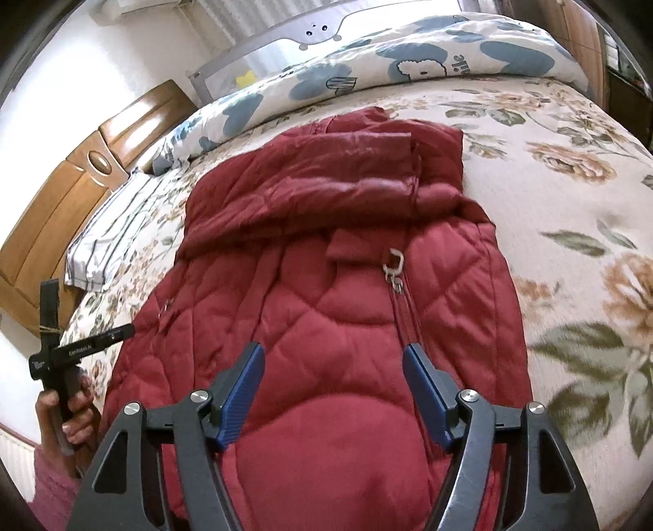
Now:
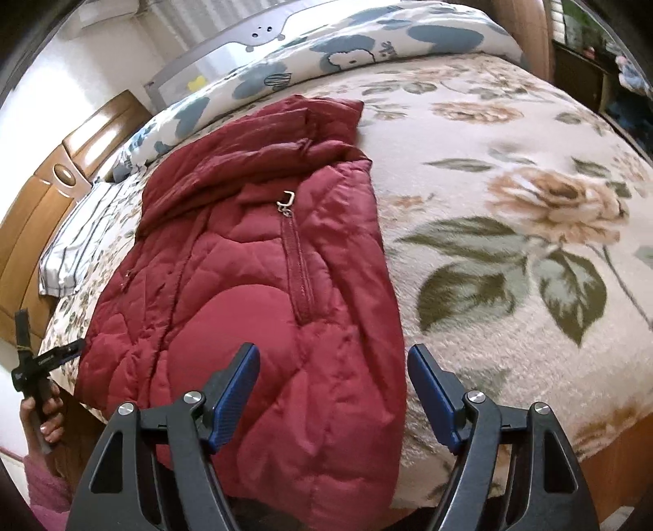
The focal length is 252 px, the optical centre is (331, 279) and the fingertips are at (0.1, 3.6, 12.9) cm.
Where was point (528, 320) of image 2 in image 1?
[615, 440]
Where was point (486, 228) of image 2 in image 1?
[603, 339]
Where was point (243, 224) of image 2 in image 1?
[339, 292]
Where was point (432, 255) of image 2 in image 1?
[558, 370]
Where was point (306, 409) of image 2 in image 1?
out of view
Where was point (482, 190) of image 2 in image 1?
[600, 285]
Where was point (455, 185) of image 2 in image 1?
[576, 274]
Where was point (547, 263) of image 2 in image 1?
[638, 376]
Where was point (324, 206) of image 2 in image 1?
[456, 295]
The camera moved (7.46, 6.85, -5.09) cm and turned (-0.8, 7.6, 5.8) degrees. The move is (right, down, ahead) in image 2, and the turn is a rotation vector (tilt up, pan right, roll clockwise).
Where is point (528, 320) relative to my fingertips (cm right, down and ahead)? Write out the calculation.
Match in image 1: (615, 440)
Lens distortion: too large to triangulate
Depth ≈ 13.5 cm
Right of the camera ≈ 13.9 cm
Down from the camera ≈ 2.9 cm
Offset = (right, down, depth) - fingertips = (13.9, 2.9, 13.5) - (0.1, 3.6, 12.9) = (13.8, -0.7, 0.6) cm
If I closed now, would that point be between the fingertips? no
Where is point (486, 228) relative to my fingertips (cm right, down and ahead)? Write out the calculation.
Match in image 1: (603, 339)
Lens distortion: too large to triangulate
Depth ≈ 18.5 cm
Right of the camera ≈ 13.4 cm
Down from the camera ≈ -4.3 cm
Offset = (right, down, depth) - fingertips = (13.4, -4.3, 18.5) - (0.1, 3.6, 12.9) = (13.3, -7.9, 5.6) cm
If I closed now, would that point be between the fingertips? no
